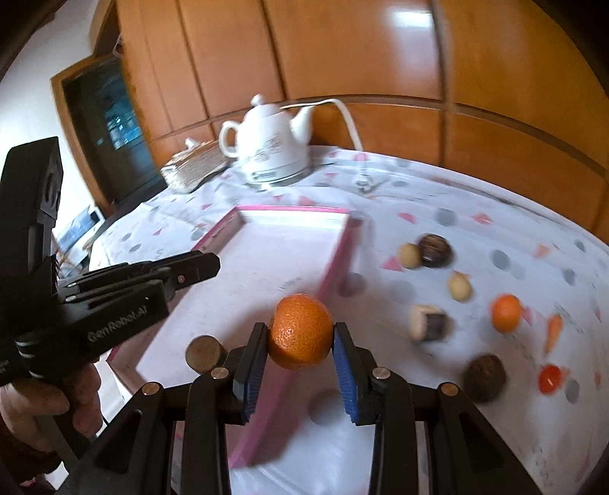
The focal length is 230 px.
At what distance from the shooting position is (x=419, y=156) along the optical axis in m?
0.38

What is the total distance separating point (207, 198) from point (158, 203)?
0.22m

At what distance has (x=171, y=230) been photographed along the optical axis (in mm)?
422

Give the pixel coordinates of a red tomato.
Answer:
(550,379)

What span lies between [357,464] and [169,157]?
1.44 m

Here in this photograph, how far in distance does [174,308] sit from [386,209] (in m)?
0.31

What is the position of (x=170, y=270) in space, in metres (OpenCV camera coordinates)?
(-0.075, 0.003, 0.123)

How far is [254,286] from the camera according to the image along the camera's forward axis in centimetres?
25.9

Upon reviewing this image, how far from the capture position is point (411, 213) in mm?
301

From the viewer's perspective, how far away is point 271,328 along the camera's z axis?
0.11m

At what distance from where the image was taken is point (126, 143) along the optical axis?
2.80m

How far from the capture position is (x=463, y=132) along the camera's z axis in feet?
0.96

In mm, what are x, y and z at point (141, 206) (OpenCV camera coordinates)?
(-508, -193, 614)

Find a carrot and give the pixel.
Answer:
(553,331)

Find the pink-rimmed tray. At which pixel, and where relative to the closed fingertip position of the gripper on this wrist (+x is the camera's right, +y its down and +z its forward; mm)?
[293,208], offset (-8, -116, 192)

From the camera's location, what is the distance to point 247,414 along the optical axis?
67 mm

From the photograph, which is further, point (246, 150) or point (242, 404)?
point (246, 150)

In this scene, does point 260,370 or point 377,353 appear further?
point 377,353

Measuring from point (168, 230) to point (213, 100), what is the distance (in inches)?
20.34

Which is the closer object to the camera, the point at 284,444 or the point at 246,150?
the point at 284,444
